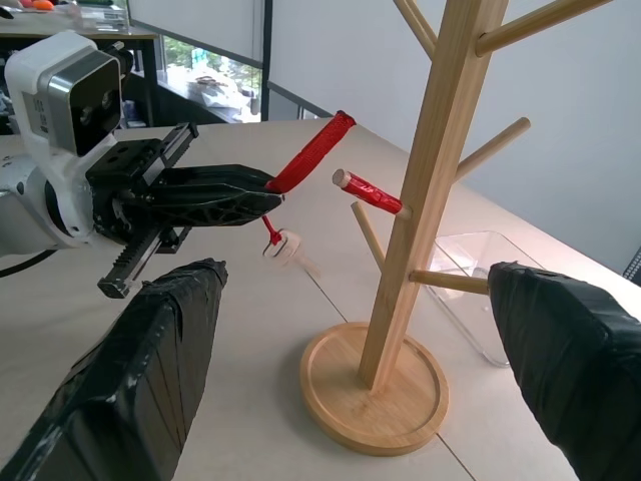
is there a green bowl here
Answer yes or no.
no

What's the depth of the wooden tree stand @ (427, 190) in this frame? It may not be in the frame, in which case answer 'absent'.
9.1 inches

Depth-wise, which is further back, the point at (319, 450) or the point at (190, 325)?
the point at (319, 450)

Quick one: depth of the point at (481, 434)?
12.5 inches

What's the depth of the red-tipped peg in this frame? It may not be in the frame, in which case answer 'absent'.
8.5 inches

